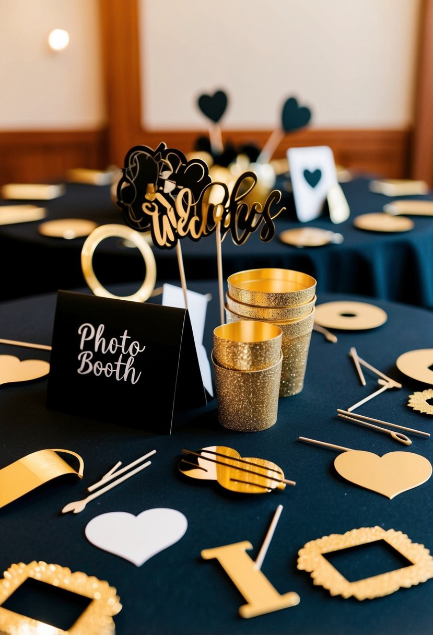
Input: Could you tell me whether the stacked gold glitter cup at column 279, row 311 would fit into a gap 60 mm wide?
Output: no
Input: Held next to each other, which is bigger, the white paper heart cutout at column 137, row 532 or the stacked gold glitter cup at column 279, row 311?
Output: the stacked gold glitter cup
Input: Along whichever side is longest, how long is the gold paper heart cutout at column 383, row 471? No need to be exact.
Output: approx. 106 mm
